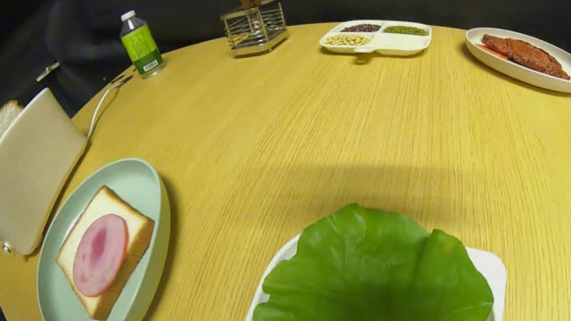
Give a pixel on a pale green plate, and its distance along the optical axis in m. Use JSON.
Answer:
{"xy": [145, 189], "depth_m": 0.259}

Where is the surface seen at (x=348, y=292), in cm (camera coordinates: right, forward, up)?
(3.0, 13.5, -7.8)

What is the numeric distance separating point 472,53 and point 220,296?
0.429 metres

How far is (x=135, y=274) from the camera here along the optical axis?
0.646 feet

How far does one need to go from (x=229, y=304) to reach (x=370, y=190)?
0.136 meters

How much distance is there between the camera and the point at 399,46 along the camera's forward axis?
1.201 feet

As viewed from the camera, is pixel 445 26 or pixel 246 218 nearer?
pixel 246 218

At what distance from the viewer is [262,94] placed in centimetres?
36.3

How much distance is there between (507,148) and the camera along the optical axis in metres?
0.200

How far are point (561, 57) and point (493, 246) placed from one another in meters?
0.433

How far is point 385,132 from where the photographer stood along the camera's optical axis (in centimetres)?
25.1

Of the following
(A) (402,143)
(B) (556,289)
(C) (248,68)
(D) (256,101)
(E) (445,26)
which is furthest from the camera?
(E) (445,26)

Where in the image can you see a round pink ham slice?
[100, 253]

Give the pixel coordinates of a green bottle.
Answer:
(140, 45)

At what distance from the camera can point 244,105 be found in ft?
1.154

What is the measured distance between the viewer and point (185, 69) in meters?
0.555

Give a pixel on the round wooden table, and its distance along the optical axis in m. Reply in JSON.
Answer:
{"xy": [427, 152], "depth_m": 0.219}

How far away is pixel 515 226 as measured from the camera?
0.146 meters

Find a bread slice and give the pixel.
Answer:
(1, 123)

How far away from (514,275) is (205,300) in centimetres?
20.7

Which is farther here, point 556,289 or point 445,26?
point 445,26

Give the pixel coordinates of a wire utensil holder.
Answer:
(255, 24)

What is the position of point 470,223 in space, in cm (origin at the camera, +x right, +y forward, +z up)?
(12.0, 15.9, -4.4)
